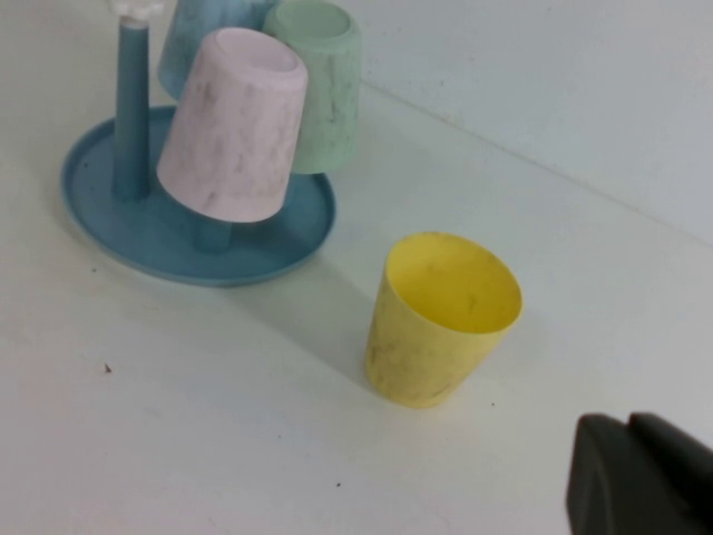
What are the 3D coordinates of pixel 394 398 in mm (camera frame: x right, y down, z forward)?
(26, 67, 396)

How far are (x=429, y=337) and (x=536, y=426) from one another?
12.0 cm

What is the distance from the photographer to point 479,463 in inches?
15.15

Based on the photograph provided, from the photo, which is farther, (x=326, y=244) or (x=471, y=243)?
(x=326, y=244)

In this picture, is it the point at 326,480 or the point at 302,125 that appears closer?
the point at 326,480

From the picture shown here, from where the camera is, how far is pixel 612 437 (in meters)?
0.10

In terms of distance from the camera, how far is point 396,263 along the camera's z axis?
14.82 inches

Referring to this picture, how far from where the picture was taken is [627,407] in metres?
0.44

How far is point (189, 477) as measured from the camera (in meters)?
0.34

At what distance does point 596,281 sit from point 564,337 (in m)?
0.08

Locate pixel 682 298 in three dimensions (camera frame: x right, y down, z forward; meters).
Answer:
(0.267, 0.010, 0.543)

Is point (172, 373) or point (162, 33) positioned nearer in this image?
point (172, 373)

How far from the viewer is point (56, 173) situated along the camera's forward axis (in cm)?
46.6

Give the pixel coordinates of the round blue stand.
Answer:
[111, 205]

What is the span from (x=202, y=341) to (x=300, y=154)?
0.13m

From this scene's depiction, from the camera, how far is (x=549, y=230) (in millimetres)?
564

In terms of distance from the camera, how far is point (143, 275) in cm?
42.1

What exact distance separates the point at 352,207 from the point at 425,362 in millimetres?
194
